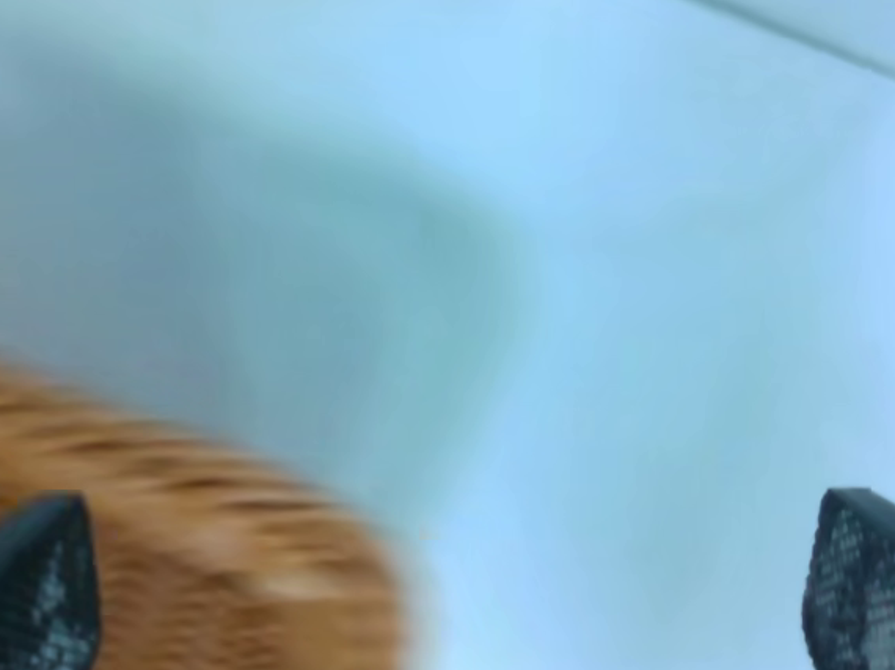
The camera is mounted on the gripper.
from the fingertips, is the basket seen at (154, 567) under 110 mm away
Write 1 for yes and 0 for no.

0

